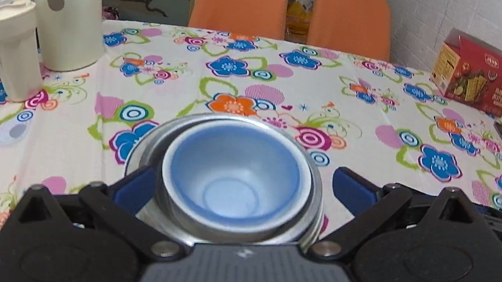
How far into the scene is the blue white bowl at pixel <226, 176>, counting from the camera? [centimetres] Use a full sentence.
Seen from the camera, the blue white bowl at pixel <226, 176> lies at a depth of 25.1 cm.
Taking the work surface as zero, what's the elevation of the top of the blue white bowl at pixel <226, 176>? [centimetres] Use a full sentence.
Measured up from the work surface, the highest point of the blue white bowl at pixel <226, 176> is at 6.6 cm.
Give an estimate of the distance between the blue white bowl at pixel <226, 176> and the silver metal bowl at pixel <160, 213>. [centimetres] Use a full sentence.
The blue white bowl at pixel <226, 176> and the silver metal bowl at pixel <160, 213> sit about 9.2 cm from each other.
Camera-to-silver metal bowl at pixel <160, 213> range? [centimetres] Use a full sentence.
The estimated depth of the silver metal bowl at pixel <160, 213> from the camera is 16.8 cm.
